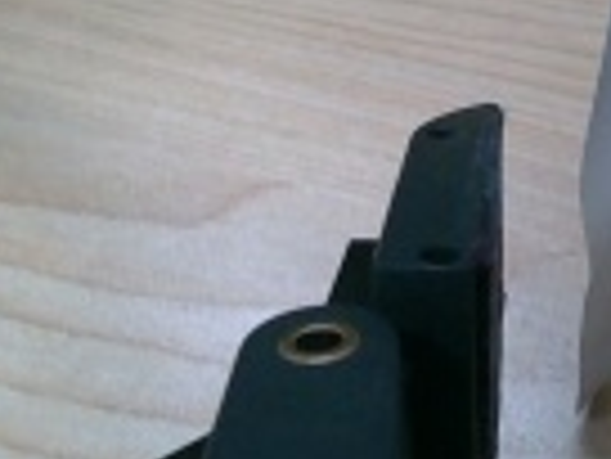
Give the depth of the surface at [352, 110] relative to the camera. Report lengths in mm. Leave out the unit. 188
Who's closer to the camera, the surface at [384, 128] or the surface at [491, 393]? surface at [491, 393]
Looking at this photo, is the surface at [235, 182] or the surface at [262, 348] farther from where the picture was taken? surface at [235, 182]
Could you work out the distance between the surface at [352, 110] and the surface at [491, 393]? Report lengths in mm. Leave out the unit. 113
How much distance separates the camera from the surface at [550, 407]? Report lengths in mm. Leave out the unit. 145
Please estimate how far the surface at [235, 182] lies from the surface at [384, 128]. Report lengths in mm. Leave out the unit. 28
What's the distance to the surface at [478, 24] from the camera position? Report lengths in mm. Leave out the unit. 195
